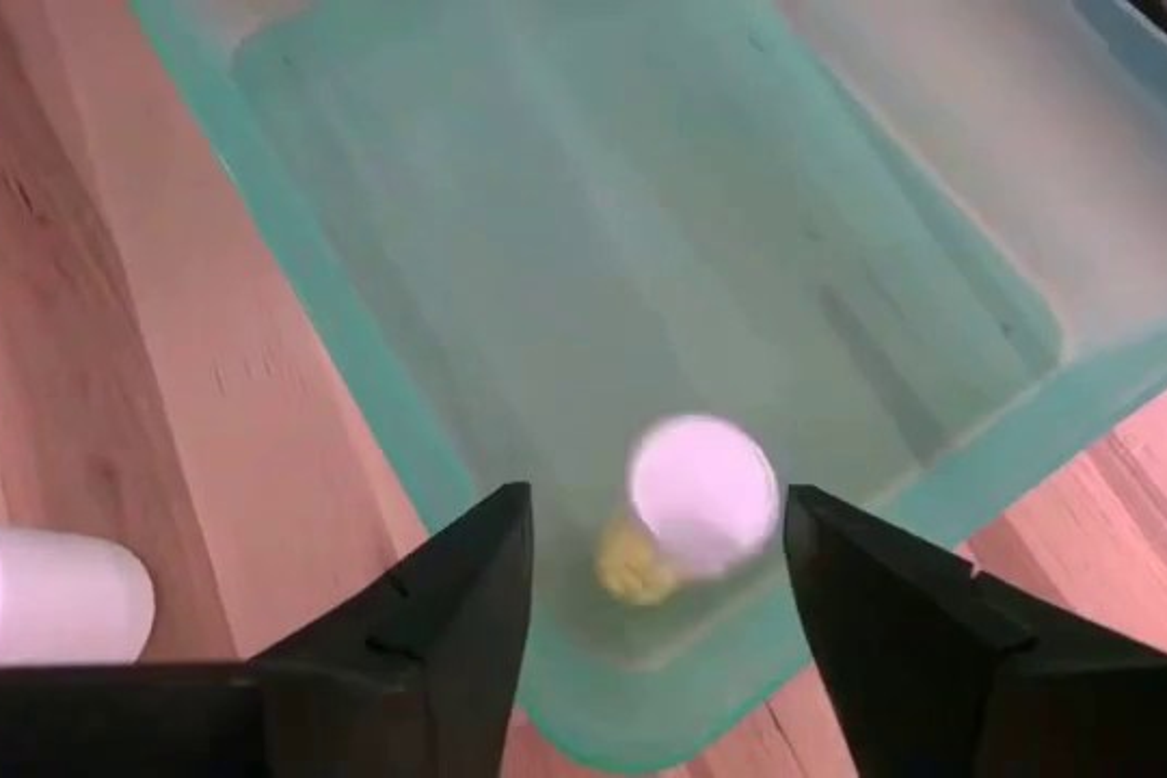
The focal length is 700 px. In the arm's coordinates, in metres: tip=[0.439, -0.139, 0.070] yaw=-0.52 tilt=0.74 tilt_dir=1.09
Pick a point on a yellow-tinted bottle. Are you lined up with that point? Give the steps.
Yellow-tinted bottle: pixel (688, 513)
Where the gripper would land, going straight down: (670, 515)
Offset right in the picture: about 0.003 m
Offset up in the picture: about 0.001 m
Picture right, in the arm's axes = (cos(yaw), sin(yaw)) = (cos(-0.52), sin(-0.52)) = (0.868, -0.497)
Picture up, in the arm's axes = (-sin(yaw), cos(yaw)) = (0.497, 0.868)
Move = offset right * picture right + offset up * picture up = 0.003 * (0.868, -0.497) + 0.001 * (0.497, 0.868) = (0.003, -0.001) m
Target = tip + move = (0.439, -0.139) + (0.003, -0.001) = (0.442, -0.140) m
Distance to move = sqrt(0.003^2 + (-0.001)^2) = 0.003 m
Lined up (within 0.02 m)? 0.003 < 0.02, so yes
